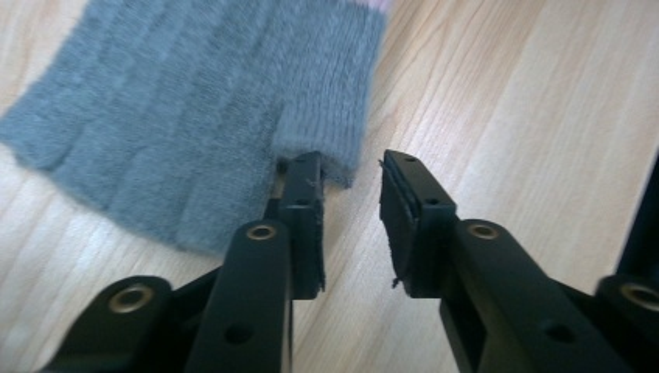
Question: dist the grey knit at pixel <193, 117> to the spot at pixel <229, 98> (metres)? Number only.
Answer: 0.015

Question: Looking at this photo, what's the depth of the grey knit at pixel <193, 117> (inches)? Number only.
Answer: 4.9

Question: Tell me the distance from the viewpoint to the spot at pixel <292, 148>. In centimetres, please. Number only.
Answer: 12.1

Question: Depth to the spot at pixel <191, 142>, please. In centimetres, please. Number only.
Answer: 12.4

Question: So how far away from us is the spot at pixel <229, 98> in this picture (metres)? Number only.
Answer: 0.128

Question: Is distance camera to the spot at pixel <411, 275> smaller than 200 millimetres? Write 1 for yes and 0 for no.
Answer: 1

